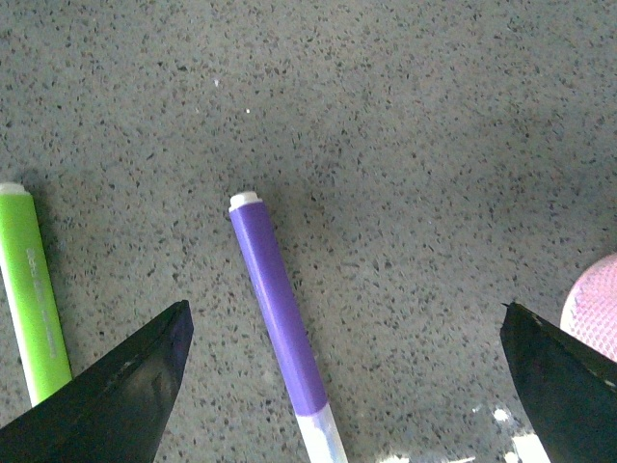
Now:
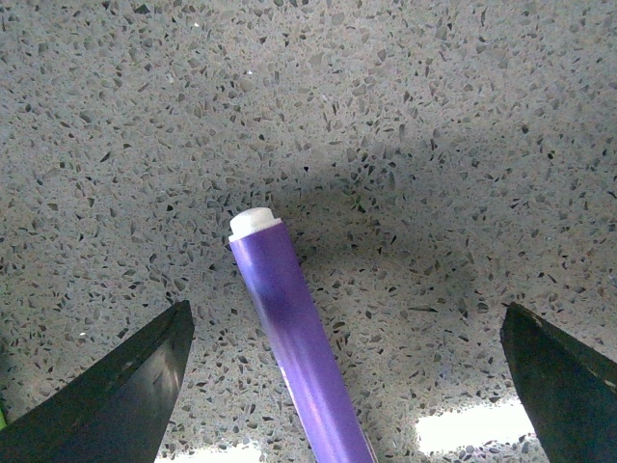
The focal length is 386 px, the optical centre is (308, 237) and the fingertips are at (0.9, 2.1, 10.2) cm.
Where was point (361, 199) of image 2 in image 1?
[313, 192]
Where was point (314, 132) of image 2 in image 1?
[285, 149]
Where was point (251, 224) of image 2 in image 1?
[244, 199]
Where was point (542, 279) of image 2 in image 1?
[425, 248]
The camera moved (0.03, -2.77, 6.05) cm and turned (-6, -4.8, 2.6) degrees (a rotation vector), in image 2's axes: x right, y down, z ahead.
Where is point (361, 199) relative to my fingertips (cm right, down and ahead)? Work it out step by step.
Same point in image 1: (313, 192)
Lens distortion: small
Without the rotation = (313, 192) rotated by (6, 4.8, -2.6) degrees = (343, 149)
Shift in y = 149 − 199 = -50 px
Pixels from centre = 149 − 237 = -88 px
Depth = (focal length × move down − pixels from centre × move ahead) ÷ shift = (386 × (-2.77) − (-88) × 6.05) ÷ (-50) = (-1069.22 − (-532.4)) ÷ (-50) = -536.82 ÷ (-50) = 10.7 cm
Right of the camera = (x − centre x) × depth ÷ focal length = (361 − 308) × 10.7 ÷ 386 = 1.5 cm
Down from the camera = (y − centre y) × depth ÷ focal length = (199 − 237) × 10.7 ÷ 386 = -1.1 cm
From the fingertips = (right, down, depth) − fingertips = (1.5, -1.1, 10.7) − (0.9, 2.1, 10.2) = (0.6, -3.2, 0.5) cm
Is that point where the fingertips would close? no
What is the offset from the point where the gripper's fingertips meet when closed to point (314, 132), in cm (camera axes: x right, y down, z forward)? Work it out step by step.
Same point in image 1: (285, 149)
Lens distortion: small
Without the rotation = (285, 149) rotated by (6, 4.8, -2.6) degrees = (312, 106)
Shift in y = 106 − 132 = -26 px
Pixels from centre = 106 − 237 = -131 px
Depth = (focal length × move down − pixels from centre × move ahead) ÷ shift = (386 × (-2.77) − (-131) × 6.05) ÷ (-26) = (-1069.22 − (-792.55)) ÷ (-26) = -276.67 ÷ (-26) = 10.6 cm
Right of the camera = (x − centre x) × depth ÷ focal length = (314 − 308) × 10.6 ÷ 386 = 0.2 cm
Down from the camera = (y − centre y) × depth ÷ focal length = (132 − 237) × 10.6 ÷ 386 = -2.9 cm
From the fingertips = (right, down, depth) − fingertips = (0.2, -2.9, 10.6) − (0.9, 2.1, 10.2) = (-0.7, -5.0, 0.4) cm
Is that point where the fingertips would close? no
